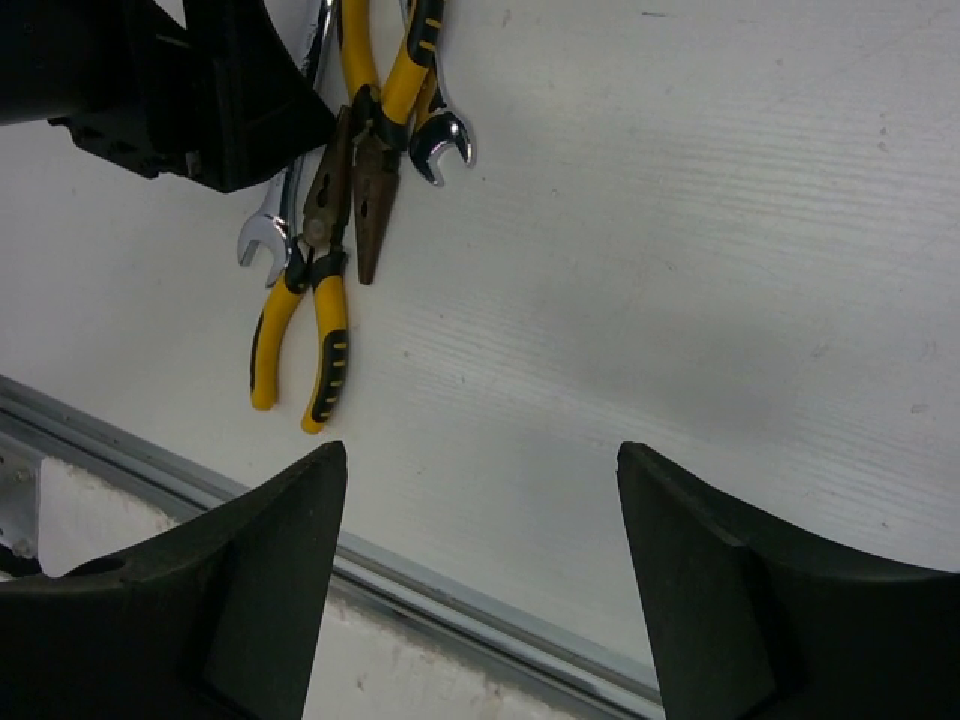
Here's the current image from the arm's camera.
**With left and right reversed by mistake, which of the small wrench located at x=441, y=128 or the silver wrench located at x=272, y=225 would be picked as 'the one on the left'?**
The small wrench

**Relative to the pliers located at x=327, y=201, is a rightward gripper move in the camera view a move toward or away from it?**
Away from

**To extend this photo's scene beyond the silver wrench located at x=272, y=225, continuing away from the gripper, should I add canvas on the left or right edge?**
Left

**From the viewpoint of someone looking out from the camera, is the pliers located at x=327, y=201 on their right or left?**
Left

